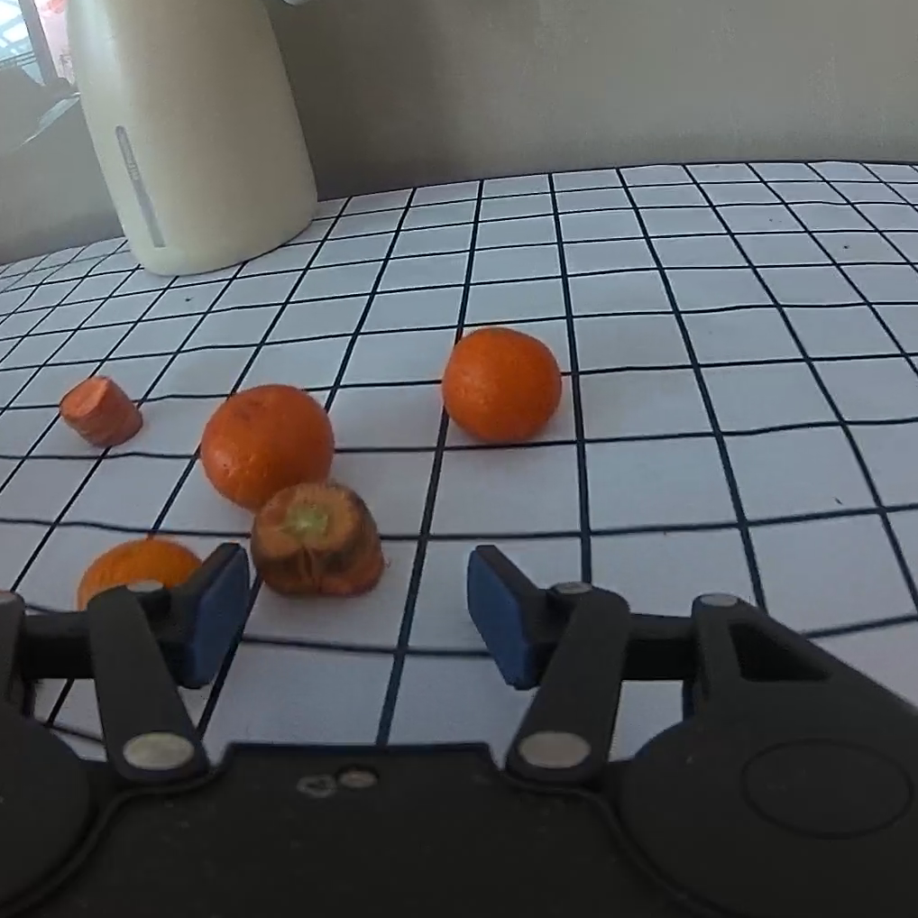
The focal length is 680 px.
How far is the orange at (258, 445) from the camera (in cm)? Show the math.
True size ≈ 4.2 cm
Edge pixels: (205, 470), (326, 415)
Size in the image = √((326 - 205)² + (470 - 415)²) = 133 px
Depth = focal length · true size / size in the image = 680 · 4.2 / 133 = 21.5 cm
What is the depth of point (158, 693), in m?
0.067
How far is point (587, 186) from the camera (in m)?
0.395
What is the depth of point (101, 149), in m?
0.378
